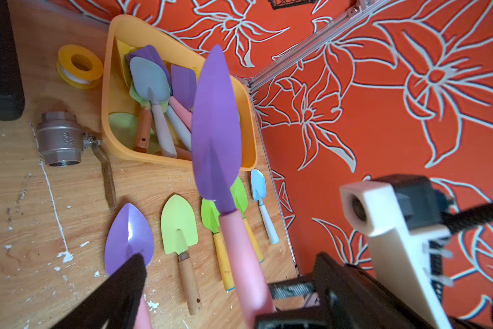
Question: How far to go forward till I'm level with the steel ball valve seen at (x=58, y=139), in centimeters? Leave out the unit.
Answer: 15.7

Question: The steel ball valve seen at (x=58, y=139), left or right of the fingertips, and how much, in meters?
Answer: left 0.214

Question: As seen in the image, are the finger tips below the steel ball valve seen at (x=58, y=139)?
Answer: yes

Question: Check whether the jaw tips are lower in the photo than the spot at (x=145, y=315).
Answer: no

